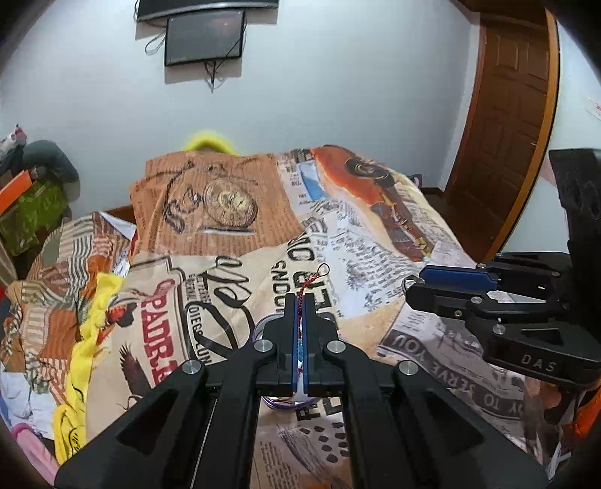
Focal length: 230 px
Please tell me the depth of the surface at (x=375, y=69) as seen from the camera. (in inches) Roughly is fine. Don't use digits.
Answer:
forty-four inches
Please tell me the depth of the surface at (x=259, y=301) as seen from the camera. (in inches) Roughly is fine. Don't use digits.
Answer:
eleven inches
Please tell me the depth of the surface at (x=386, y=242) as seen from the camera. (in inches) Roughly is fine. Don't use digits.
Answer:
sixteen inches
